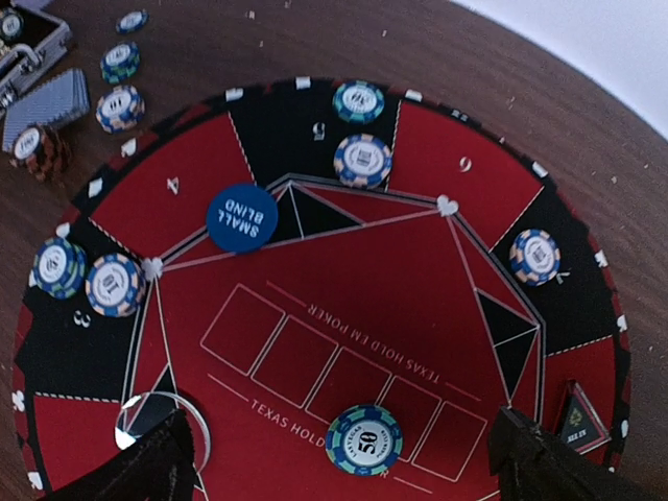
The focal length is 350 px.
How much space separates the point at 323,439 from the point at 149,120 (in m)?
0.270

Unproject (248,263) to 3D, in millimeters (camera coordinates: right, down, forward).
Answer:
(-57, 10, 219)

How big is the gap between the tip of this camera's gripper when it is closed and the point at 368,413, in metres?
0.100

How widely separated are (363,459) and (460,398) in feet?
0.242

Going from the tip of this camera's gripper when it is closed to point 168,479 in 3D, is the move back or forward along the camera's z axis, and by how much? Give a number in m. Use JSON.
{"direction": "back", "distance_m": 0.017}

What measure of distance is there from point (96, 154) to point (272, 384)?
8.93 inches

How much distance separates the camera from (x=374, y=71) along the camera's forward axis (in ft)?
0.948

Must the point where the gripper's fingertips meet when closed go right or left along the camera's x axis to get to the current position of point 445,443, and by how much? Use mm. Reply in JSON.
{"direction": "right", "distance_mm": 65}

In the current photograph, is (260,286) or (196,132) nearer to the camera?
(260,286)

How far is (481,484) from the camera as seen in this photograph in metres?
0.184

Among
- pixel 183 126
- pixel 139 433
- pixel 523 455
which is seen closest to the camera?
pixel 523 455

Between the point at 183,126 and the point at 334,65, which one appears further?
the point at 334,65

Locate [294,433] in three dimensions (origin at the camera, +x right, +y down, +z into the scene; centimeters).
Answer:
(-2.6, 10.9, 18.8)

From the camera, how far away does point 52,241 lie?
0.648 ft

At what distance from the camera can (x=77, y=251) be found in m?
0.201

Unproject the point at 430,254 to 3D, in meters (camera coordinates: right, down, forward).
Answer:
(0.061, 0.004, 0.233)

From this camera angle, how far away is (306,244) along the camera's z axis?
0.743 ft

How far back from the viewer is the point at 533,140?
0.285 metres

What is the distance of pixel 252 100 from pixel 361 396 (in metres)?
0.231

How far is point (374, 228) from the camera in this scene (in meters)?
0.236

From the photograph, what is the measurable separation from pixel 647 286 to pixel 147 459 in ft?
1.274

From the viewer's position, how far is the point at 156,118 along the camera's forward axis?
0.252m

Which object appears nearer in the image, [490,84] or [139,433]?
[139,433]

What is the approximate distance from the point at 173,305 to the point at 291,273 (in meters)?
0.078

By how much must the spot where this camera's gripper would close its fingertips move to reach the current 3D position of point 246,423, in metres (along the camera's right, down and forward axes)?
(-0.056, 0.049, 0.094)

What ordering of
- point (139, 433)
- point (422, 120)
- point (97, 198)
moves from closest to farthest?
1. point (139, 433)
2. point (97, 198)
3. point (422, 120)

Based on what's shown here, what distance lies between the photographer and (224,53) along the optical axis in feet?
0.926
